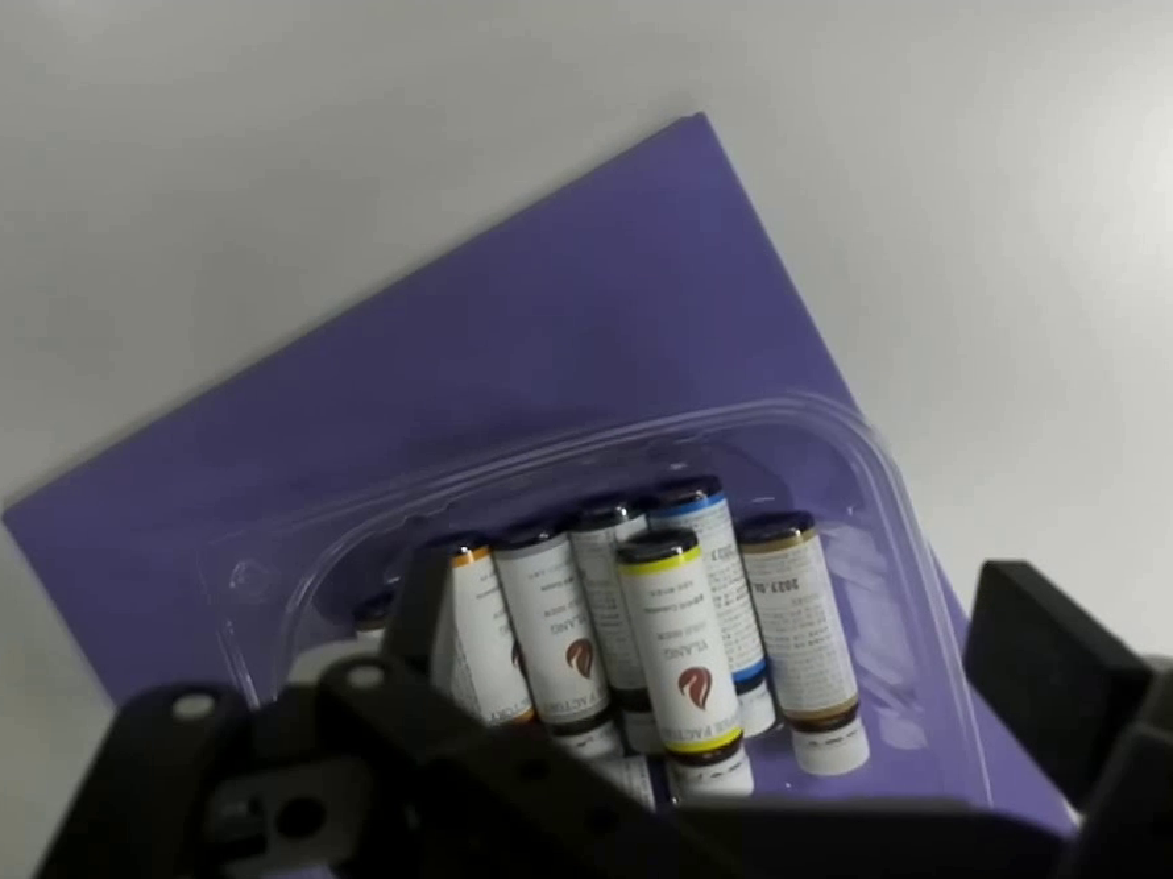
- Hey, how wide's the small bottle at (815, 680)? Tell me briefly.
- The small bottle at (815, 680) measures 0.023 m across.
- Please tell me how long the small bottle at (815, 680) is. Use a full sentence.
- The true length of the small bottle at (815, 680), not its pixel size, is 0.083 m.
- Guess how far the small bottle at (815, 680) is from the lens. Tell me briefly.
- The depth at the small bottle at (815, 680) is 0.291 m.
